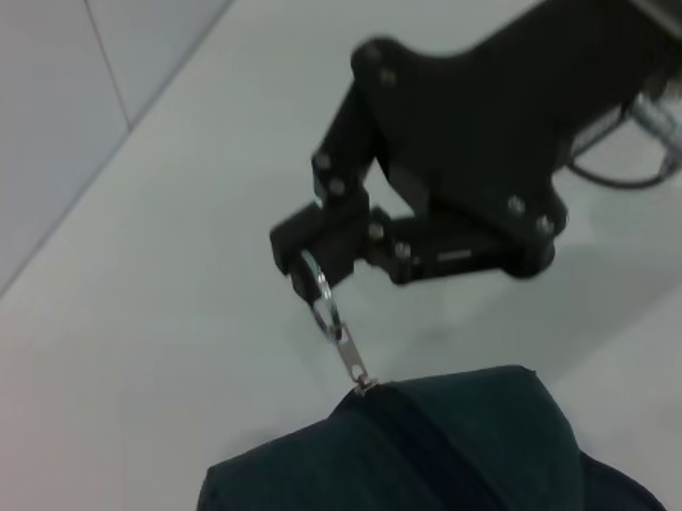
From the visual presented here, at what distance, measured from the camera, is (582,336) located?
0.48 metres

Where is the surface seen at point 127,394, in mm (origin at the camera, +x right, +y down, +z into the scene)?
(-110, 72, 483)

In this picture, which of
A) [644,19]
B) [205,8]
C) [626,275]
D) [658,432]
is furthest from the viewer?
[205,8]

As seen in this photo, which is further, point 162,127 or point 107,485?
point 162,127

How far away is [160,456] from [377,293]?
0.475 ft

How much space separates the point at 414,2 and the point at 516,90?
44.5cm

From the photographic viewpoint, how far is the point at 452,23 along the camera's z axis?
27.22 inches

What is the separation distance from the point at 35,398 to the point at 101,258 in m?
0.10

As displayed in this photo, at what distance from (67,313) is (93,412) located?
0.241ft

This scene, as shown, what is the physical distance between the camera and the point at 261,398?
472 millimetres

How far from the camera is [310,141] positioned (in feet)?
2.01

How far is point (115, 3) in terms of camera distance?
1.944 feet

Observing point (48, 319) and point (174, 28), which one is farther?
point (174, 28)

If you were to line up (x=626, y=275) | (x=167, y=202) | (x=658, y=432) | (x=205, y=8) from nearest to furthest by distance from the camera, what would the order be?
(x=658, y=432) → (x=626, y=275) → (x=167, y=202) → (x=205, y=8)

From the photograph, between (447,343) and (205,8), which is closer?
(447,343)

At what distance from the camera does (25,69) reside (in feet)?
1.72

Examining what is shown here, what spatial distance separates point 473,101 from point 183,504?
0.24 meters

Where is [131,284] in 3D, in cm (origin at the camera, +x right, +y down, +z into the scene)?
(-12.0, 1.7, 53.7)

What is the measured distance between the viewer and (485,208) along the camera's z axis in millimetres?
286

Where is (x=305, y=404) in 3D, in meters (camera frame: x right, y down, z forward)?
(-0.018, 0.075, 0.467)

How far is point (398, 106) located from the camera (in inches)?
11.79

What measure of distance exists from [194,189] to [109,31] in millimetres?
115

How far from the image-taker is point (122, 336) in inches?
20.12
